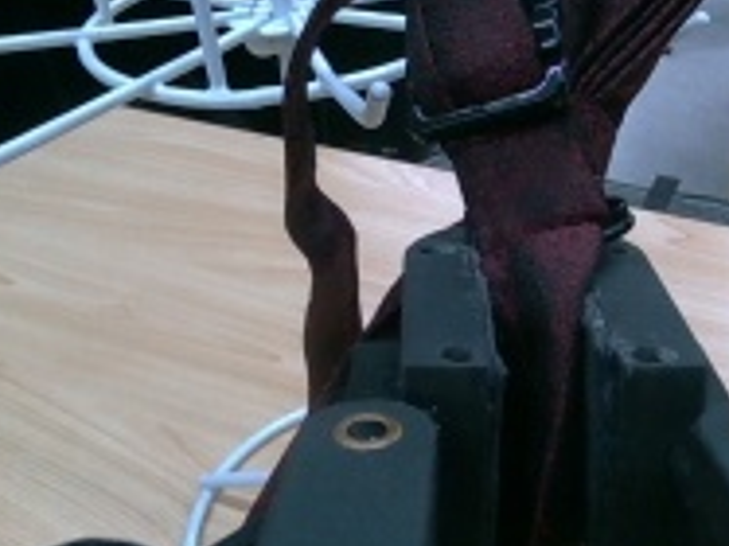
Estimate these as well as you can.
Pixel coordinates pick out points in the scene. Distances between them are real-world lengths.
Going straight from the spot at (185, 228) to the spot at (263, 278) covers 3.0 in.
Looking at the spot at (17, 200) and the spot at (536, 72), the camera sits closer to the spot at (536, 72).
From where the picture was taken, the spot at (185, 228) is about 20.4 in away.
The distance from the camera to the spot at (719, 423) comes out to 2.7 in.
The camera sees the spot at (68, 356) at a depth of 17.2 in.
